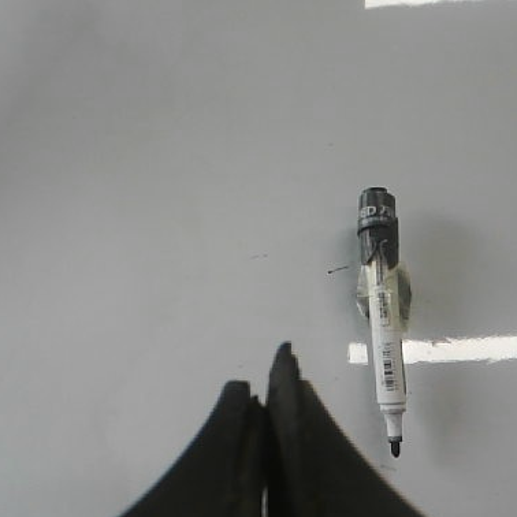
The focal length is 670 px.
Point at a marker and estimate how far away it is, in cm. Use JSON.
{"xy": [376, 215], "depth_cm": 34.3}
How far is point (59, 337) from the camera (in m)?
0.38
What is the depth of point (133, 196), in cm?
38.8
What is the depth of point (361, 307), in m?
0.36
